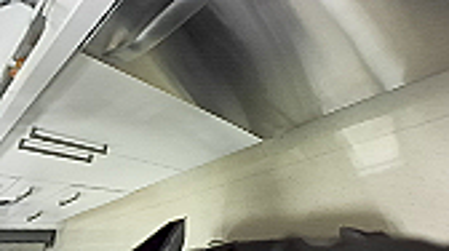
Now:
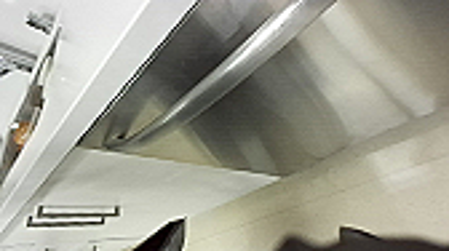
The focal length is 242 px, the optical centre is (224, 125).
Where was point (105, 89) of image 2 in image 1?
out of view
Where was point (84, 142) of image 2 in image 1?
[87, 47]
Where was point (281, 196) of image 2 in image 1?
[259, 159]
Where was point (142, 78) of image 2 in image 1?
out of view
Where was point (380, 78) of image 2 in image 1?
[353, 34]
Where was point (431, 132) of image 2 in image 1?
[399, 107]
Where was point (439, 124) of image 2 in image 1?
[406, 100]
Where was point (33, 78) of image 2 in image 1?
[35, 16]
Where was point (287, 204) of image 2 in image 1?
[263, 167]
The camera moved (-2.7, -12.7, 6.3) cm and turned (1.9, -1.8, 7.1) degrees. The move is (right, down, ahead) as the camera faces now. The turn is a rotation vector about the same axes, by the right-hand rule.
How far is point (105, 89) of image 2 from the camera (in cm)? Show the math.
Match in image 1: out of view, so can't triangulate
Estimated depth: about 29.9 cm
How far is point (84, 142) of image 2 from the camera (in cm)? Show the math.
Match in image 1: (87, 47)
Lens distortion: small
With the camera's turn undone = (87, 47) rotated by (-1.9, 1.8, -7.1) degrees = (90, 74)
Disparity in y = 74 - 142 = -68 px
Pixels from centre = 74 - 125 = -51 px
Depth = (focal length * move down - pixels from centre * move ahead) / disparity = (242 * (-12.7) - (-51) * 6.3) / (-68) = (-3073.4 - (-321.3)) / (-68) = -2752.1 / (-68) = 40.5 cm
